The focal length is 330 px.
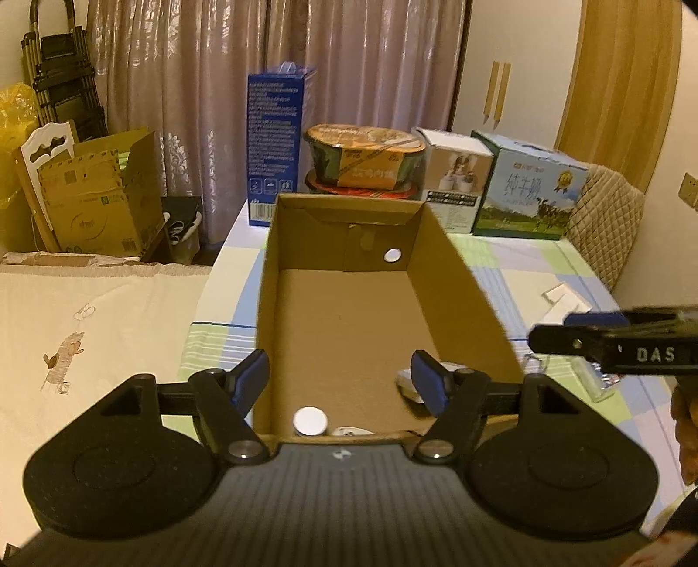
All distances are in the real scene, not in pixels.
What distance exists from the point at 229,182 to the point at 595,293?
5.256 feet

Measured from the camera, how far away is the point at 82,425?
5.3 cm

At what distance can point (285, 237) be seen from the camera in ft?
1.53

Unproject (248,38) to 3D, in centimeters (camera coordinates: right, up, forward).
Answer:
(-41.7, 106.5, 112.8)

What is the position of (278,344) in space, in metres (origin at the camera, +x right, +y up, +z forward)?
(-0.077, -0.084, 0.388)

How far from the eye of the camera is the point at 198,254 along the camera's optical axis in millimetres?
1663

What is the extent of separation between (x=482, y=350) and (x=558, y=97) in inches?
30.76

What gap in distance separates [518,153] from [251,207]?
0.52m

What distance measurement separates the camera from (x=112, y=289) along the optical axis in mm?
790

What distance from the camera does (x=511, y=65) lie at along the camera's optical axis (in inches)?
32.19

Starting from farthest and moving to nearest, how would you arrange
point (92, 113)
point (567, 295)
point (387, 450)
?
point (92, 113)
point (567, 295)
point (387, 450)

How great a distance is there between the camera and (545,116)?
705 mm

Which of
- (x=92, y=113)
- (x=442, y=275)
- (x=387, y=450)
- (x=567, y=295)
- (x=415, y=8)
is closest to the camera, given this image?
(x=387, y=450)

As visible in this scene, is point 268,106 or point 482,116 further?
point 482,116

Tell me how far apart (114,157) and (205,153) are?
73.3 centimetres

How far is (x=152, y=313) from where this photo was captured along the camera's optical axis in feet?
2.43

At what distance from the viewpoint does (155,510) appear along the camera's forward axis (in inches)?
1.48

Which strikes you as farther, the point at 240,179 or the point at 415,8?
the point at 240,179

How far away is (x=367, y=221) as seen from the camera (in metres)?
0.46

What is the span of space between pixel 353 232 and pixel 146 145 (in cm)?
89.5

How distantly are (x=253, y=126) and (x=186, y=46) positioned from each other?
1209 mm

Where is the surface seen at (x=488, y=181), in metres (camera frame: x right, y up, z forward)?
(0.288, 0.185, 0.574)
